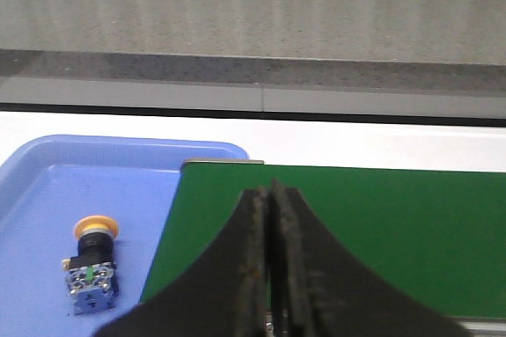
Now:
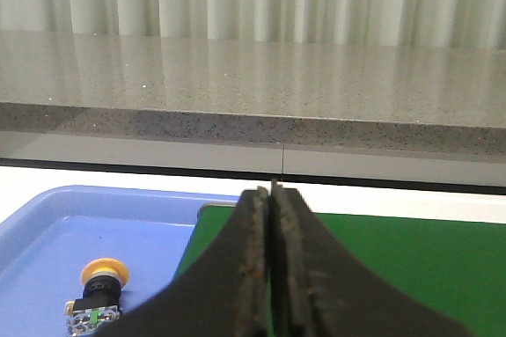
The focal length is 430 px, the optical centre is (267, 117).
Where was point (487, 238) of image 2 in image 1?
[452, 186]
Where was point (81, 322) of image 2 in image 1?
[78, 279]
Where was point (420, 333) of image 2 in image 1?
on the gripper
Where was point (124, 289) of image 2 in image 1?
[116, 240]
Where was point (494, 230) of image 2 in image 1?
[458, 178]
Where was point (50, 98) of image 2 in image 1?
[16, 41]
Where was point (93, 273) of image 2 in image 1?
[85, 229]
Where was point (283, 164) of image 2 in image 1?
[262, 102]
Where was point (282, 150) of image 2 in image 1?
[261, 90]
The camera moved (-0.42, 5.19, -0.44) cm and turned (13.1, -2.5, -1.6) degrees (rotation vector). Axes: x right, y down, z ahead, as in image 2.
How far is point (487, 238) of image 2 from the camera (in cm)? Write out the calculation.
Same point in image 1: (452, 186)
Lens distortion: small
Without the rotation = (452, 186) rotated by (-13.1, 2.5, 1.6) degrees = (485, 301)
Parallax in y = 301 − 238 = 63 px
Pixels from centre = 301 − 117 = 184 px
Depth = (focal length × move down − pixels from centre × move ahead) / parallax = (430 × 5.19 − 184 × (-0.44)) / 63 = (2231.7 − (-80.96)) / 63 = 2312.66 / 63 = 36.7 cm
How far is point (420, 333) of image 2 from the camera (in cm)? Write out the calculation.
Same point in image 1: it moves with the camera, so can't triangulate
Depth by eye ≈ 5.5 cm
